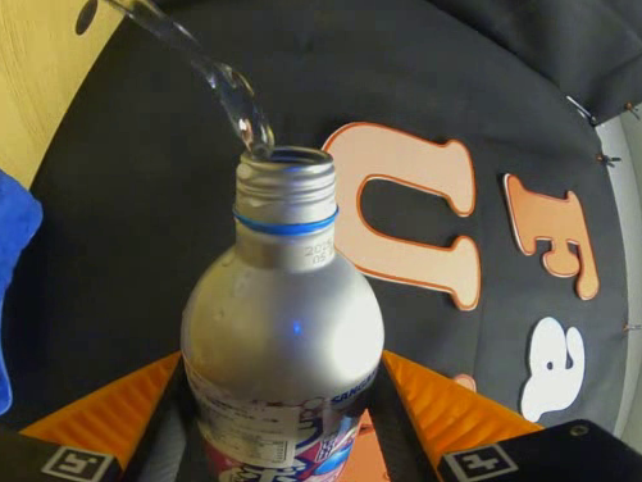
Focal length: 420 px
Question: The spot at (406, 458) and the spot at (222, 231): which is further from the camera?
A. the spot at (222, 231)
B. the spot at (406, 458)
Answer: A.

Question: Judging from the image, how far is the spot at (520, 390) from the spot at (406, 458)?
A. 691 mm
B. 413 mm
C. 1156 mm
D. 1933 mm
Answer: A.

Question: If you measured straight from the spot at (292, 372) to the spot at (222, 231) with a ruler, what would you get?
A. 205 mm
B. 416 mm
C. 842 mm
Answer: B.

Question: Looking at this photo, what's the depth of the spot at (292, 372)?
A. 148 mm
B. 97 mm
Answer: B.

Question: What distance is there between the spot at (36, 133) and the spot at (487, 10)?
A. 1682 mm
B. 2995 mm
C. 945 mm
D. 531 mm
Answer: C.

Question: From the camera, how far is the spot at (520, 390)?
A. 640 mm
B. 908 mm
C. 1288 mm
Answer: A.

